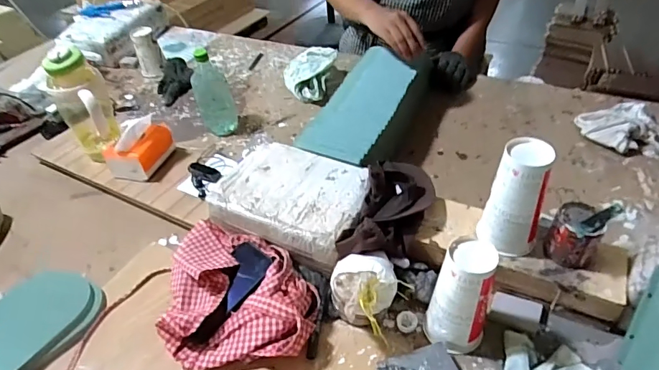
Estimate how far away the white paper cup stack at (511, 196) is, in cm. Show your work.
Edges: (537, 138), (499, 253)
Actual size ≈ 17.4 cm
Size in pixels = √((537 − 499)² + (253 − 138)²) = 121 px
Focal length ≈ 450 px
Distance = focal length × actual size / size in pixels = 450 × 17.4 / 121 = 64.7 cm
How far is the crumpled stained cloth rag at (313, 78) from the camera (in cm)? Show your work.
Edges: (312, 46), (312, 103)
Actual size ≈ 15.1 cm
Size in pixels = 103 − 46 = 57 px
Distance = focal length × actual size / size in pixels = 450 × 15.1 / 57 = 119.2 cm
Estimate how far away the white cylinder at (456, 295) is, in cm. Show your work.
Edges: (476, 239), (449, 352)
Actual size ≈ 15.8 cm
Size in pixels = √((476 − 449)² + (352 − 239)²) = 116 px
Distance = focal length × actual size / size in pixels = 450 × 15.8 / 116 = 61.3 cm
